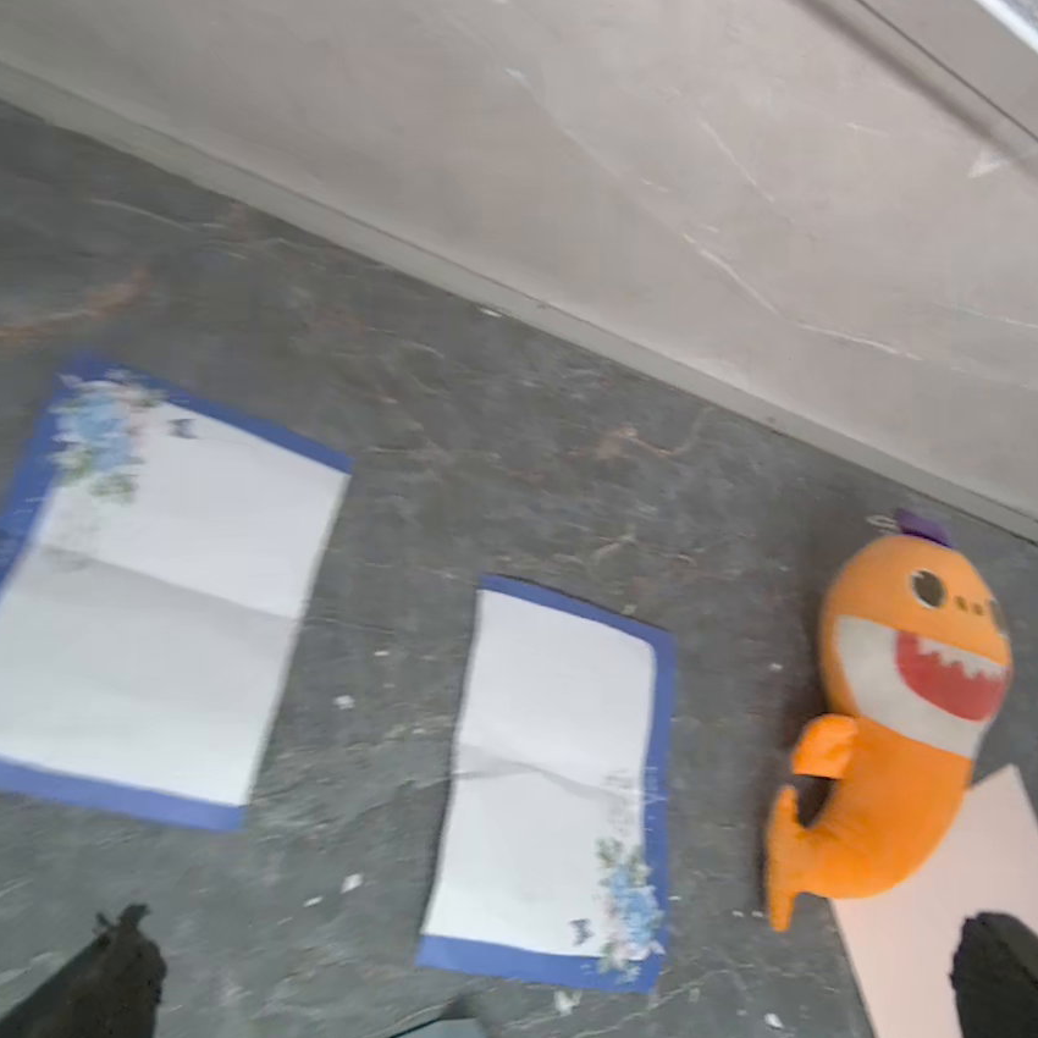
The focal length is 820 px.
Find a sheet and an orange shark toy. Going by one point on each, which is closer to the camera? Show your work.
Sheet: pixel (548, 899), depth ≈ 37.9 cm
Orange shark toy: pixel (915, 634), depth ≈ 45.7 cm
Comparison: 37.9 < 45.7
Answer: sheet
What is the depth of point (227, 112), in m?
0.423
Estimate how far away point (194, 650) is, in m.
0.336
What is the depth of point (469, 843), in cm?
36.9
